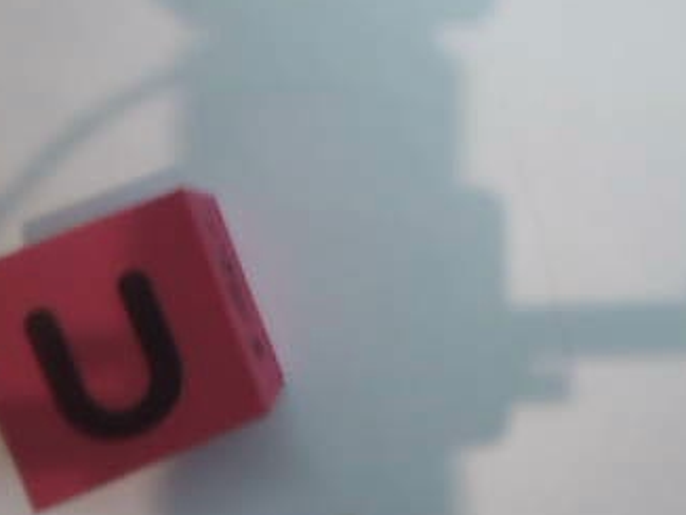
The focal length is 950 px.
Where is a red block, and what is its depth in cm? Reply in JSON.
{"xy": [118, 347], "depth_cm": 19.6}
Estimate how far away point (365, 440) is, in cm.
25.3
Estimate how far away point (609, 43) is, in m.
0.27
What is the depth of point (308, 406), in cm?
25.1
